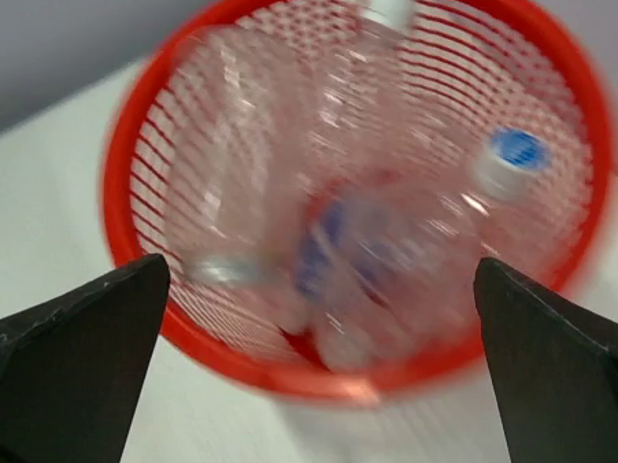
From where the picture was taken, point column 159, row 78 is about 30 centimetres away.
The estimated depth of point column 181, row 234 from the camera is 29 centimetres.
In this image, the depth of point column 609, row 339 is roughly 9 centimetres.
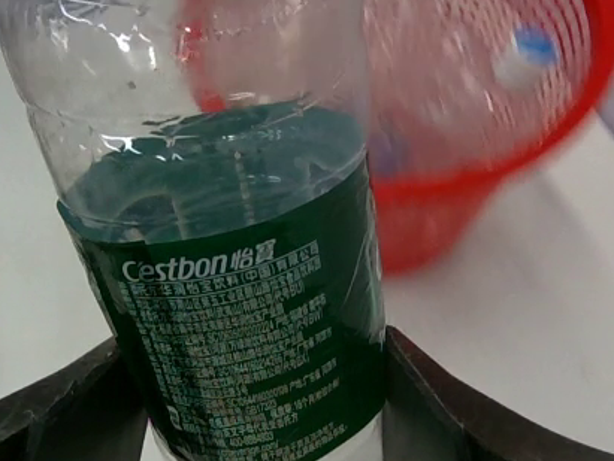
From where the picture was taken, point column 563, row 136 is about 31 centimetres away.
The estimated depth of point column 611, row 315 from the camera is 48 centimetres.
In this image, the depth of point column 483, row 49 is roughly 42 centimetres.
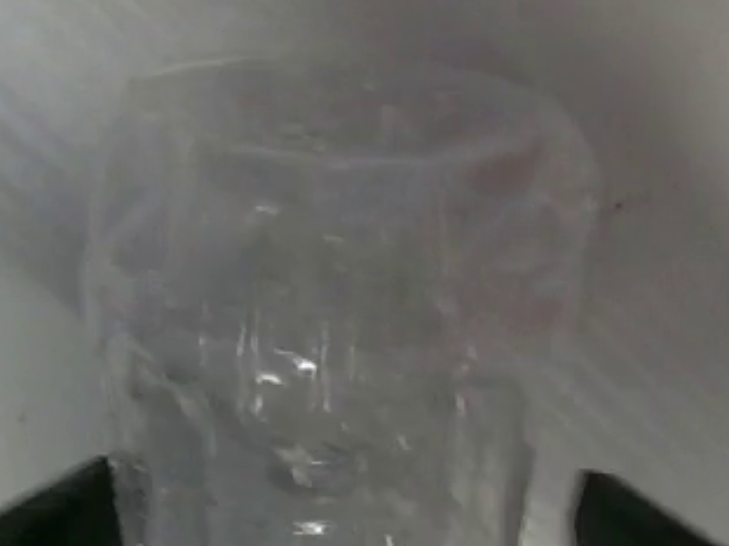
From where the picture was taken, point column 214, row 397 is about 15 centimetres away.
The estimated depth of point column 87, row 411 from the camera is 17 centimetres.
In this image, the depth of point column 251, row 137 is roughly 14 centimetres.
